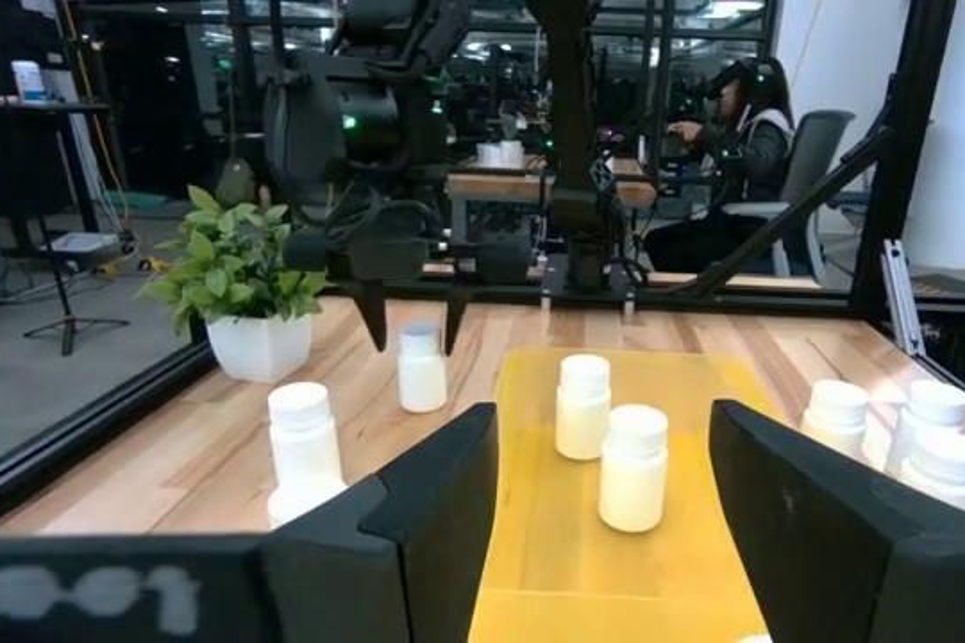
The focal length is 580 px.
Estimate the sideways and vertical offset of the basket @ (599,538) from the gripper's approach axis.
right: 15 mm / down: 187 mm
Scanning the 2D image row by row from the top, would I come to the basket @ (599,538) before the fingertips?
no
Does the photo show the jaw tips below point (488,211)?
yes
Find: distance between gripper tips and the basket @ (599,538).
about 268 mm
